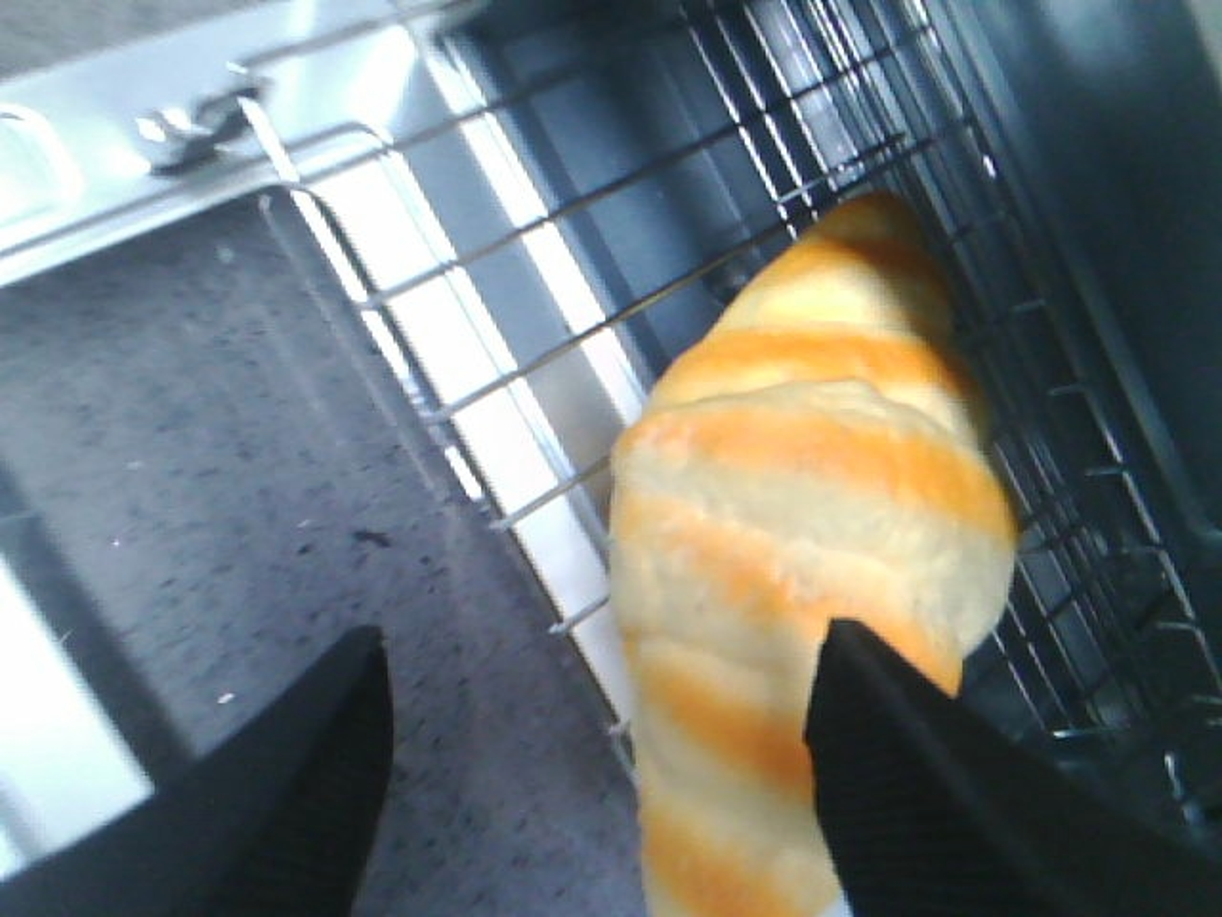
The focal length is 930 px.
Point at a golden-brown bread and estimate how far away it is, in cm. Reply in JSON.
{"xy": [804, 478], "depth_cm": 15.8}
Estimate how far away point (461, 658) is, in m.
0.242
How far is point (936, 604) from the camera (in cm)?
16.1
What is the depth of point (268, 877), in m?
0.073
